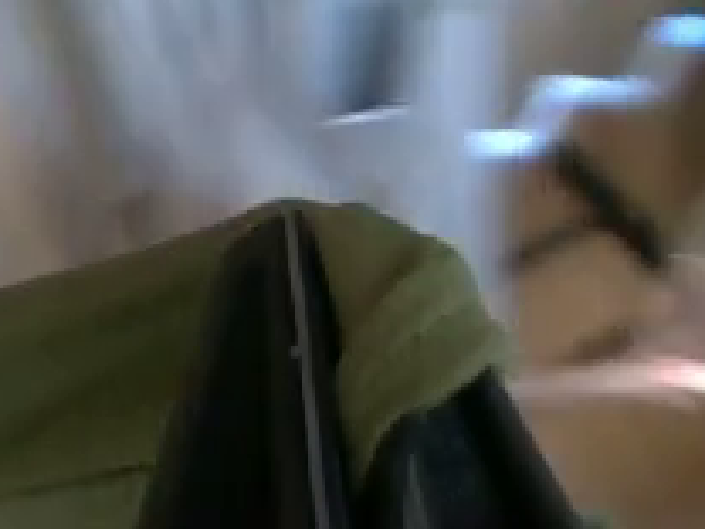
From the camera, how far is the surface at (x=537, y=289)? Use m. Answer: around 1.429 meters
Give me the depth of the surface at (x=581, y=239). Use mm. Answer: around 1462 millimeters
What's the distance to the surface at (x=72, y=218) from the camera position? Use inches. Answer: around 45.7 inches
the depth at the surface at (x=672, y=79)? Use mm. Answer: around 1581 millimeters
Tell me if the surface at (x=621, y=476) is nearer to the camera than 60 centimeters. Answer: no
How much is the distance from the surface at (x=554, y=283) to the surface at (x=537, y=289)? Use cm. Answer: around 2.4 centimeters
